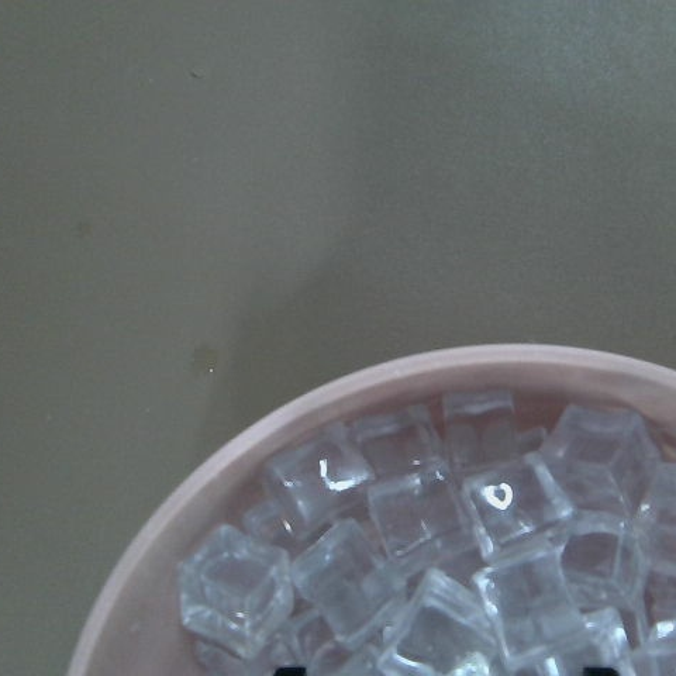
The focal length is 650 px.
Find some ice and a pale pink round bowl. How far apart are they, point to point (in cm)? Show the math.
Ice: at (234, 580), depth ≈ 17.6 cm
Pale pink round bowl: at (134, 637), depth ≈ 16.1 cm
Difference across the image ≈ 2.3 cm
Depth difference = 17.6 - 16.1 = 1.5 cm
Straight-line distance = sqrt(difference across the image^2 + depth difference^2) = sqrt(2.3^2 + 1.5^2) = 2.7 cm
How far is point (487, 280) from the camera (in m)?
0.238
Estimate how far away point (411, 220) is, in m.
0.239
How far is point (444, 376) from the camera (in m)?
0.156
